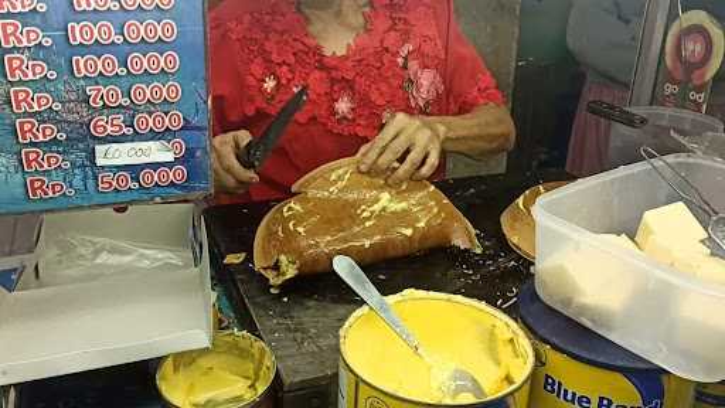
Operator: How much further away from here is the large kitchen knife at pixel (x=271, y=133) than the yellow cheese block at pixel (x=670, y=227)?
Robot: approx. 0.23 m
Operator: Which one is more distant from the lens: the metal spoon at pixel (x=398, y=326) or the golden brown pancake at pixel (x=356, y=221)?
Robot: the golden brown pancake
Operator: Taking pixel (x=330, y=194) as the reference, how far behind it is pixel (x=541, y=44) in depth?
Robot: approx. 0.22 m
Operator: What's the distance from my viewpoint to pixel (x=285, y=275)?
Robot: approx. 1.28 m
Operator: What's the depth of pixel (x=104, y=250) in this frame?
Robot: approx. 1.28 m
